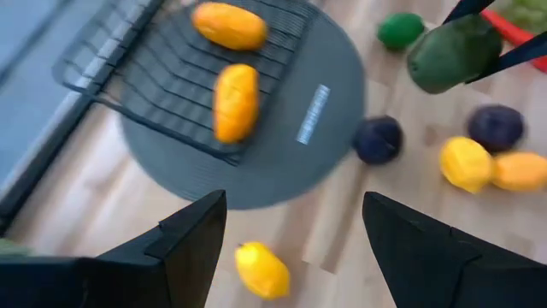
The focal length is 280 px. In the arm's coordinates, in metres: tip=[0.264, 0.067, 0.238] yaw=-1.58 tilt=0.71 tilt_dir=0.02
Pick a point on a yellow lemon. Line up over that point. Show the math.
Yellow lemon: at (261, 269)
Where the gripper would land: (290, 243)
Gap right in the image ≈ -0.031 m
Gap up in the image ≈ -0.030 m
Image right, in the arm's axes = (cos(yaw), sin(yaw)) = (cos(-1.58), sin(-1.58)) = (-0.009, -1.000)
Image up, in the arm's axes = (-sin(yaw), cos(yaw)) = (1.000, -0.009)
Move = gap right × image right + gap up × image up = -0.031 × (-0.009, -1.000) + (-0.030) × (1.000, -0.009) = (-0.030, 0.031) m
New position = tip + move = (0.264, 0.067) + (-0.030, 0.031) = (0.234, 0.098) m
Distance to move = √((-0.030)² + 0.031²) = 0.043 m
Already lined up (within 0.02 m)? 0.043 ≥ 0.02, so no
